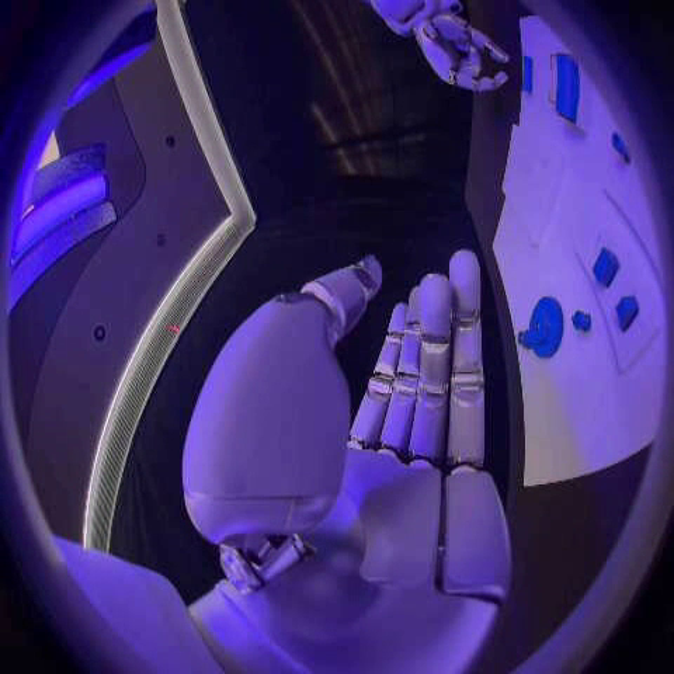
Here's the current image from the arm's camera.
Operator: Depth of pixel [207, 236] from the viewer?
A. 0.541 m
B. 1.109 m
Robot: B. 1.109 m
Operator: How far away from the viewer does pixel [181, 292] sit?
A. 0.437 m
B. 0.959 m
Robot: B. 0.959 m
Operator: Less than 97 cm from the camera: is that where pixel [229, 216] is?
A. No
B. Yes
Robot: A. No
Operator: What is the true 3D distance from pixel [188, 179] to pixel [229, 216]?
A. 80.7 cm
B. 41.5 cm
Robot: B. 41.5 cm
